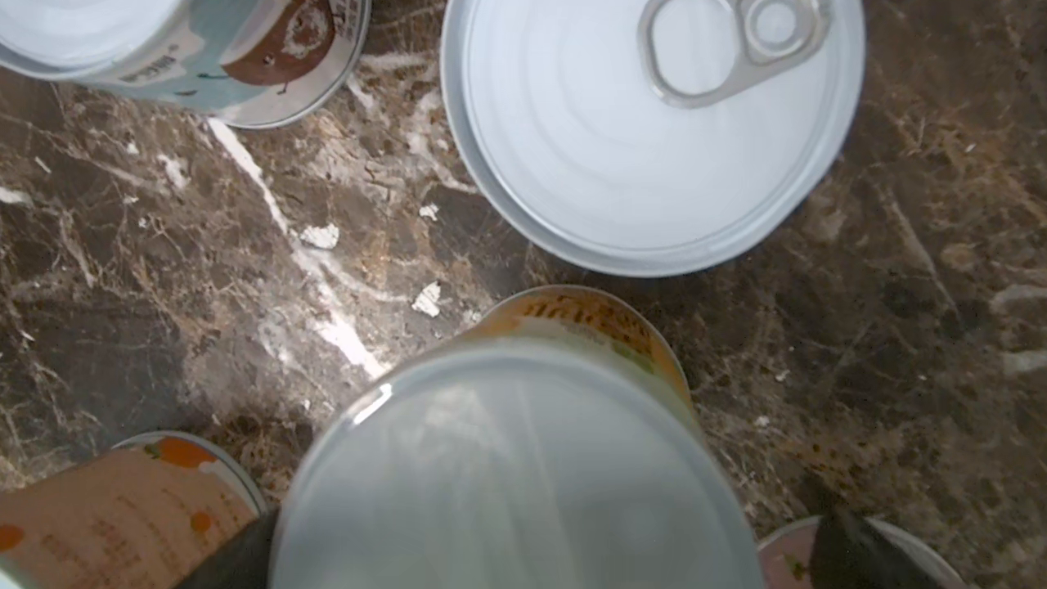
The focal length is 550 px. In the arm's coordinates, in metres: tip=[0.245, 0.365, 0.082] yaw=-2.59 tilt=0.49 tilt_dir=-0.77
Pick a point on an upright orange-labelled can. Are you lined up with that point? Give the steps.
Upright orange-labelled can: pixel (518, 491)
Spot straight below the gripper: (550, 541)
Offset right in the image ≈ -0.002 m
Offset up in the image ≈ 0.015 m
Image right, in the arm's axes = (cos(yaw), sin(yaw)) = (cos(-2.59), sin(-2.59)) = (-0.852, -0.524)
Image up, in the arm's axes = (-sin(yaw), cos(yaw)) = (0.524, -0.852)
Move = offset right · image right + offset up · image up = -0.002 · (-0.852, -0.524) + 0.015 · (0.524, -0.852) = (0.010, -0.012) m
Goal = tip + move = (0.245, 0.365) + (0.010, -0.012) = (0.255, 0.353) m
Distance to move = √(0.010² + (-0.012)²) = 0.016 m
Lined up (within 0.02 m)? 0.016 < 0.02, so yes
